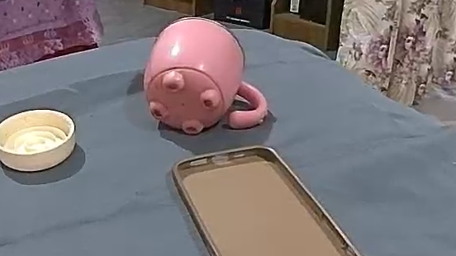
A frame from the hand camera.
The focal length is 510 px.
Input: The pink piggy bank: how wide? Answer in cm. Round it. Digits only.
Output: 8
Input: Estimate the real-world distance between the brown phone case at (256,216) and the pink piggy bank at (197,59). Answer in cm. Round it. Digits only.
Output: 13
